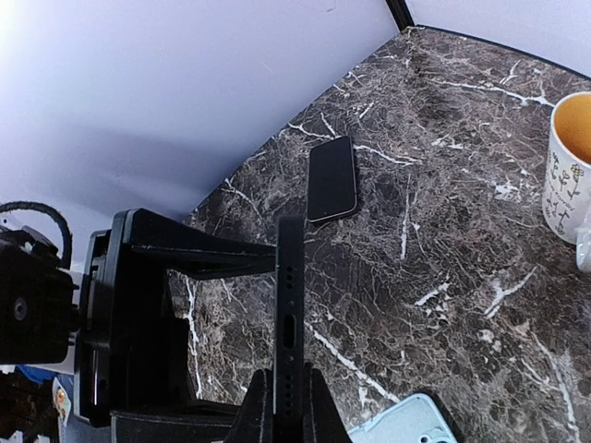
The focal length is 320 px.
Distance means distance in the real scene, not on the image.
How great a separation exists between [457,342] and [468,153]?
0.225 m

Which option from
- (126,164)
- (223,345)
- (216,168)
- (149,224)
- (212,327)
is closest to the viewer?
(149,224)

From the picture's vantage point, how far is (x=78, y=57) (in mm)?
402

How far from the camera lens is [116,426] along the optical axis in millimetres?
100

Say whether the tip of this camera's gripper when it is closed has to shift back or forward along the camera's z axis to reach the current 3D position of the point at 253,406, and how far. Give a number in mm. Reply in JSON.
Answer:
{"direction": "back", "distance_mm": 23}

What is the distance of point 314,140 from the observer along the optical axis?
51.5cm

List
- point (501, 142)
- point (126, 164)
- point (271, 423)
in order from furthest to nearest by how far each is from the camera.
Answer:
point (126, 164) → point (501, 142) → point (271, 423)

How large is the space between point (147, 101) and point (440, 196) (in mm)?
491

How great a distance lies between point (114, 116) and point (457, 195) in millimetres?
549

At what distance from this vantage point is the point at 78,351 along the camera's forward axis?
0.121 m

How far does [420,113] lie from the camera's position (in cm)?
41.4

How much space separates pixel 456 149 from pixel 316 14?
393 mm

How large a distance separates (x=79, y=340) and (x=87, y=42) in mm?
504

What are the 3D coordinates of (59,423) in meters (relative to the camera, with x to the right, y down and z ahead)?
(-0.542, 0.478, 0.512)

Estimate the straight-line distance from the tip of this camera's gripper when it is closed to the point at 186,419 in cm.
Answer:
5.2

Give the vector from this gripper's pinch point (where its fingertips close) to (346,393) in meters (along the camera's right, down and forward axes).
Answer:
(0.060, 0.119, 0.188)

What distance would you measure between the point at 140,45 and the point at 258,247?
1.613 ft

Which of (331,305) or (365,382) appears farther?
(331,305)

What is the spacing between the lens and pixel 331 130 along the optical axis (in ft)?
1.654

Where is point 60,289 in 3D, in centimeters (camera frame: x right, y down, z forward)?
(-8.8, 2.6, 10.0)

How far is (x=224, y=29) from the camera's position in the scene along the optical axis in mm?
483

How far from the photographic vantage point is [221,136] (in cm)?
58.9

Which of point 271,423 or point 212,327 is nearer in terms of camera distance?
point 271,423

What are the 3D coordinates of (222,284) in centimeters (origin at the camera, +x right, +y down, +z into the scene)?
(-9.6, 9.2, 45.7)

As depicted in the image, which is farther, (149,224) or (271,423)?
(149,224)

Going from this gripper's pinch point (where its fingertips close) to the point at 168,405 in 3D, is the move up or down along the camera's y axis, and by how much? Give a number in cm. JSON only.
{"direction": "down", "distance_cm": 4.5}

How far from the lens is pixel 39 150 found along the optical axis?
449 millimetres
